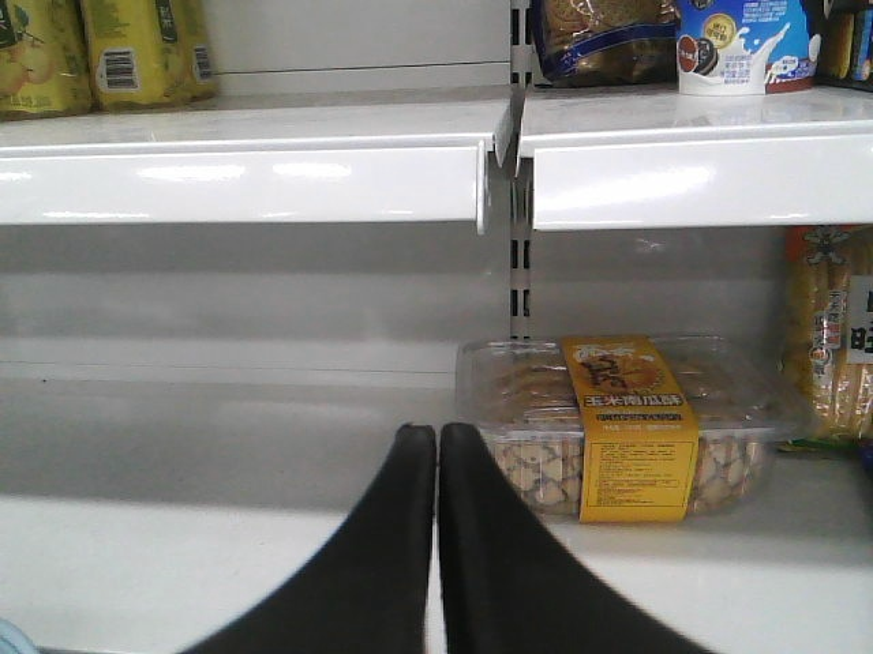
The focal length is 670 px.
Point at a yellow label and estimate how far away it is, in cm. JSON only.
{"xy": [637, 416], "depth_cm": 44.5}
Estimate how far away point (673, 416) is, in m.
0.443
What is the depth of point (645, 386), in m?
0.480
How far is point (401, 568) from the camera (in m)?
0.073
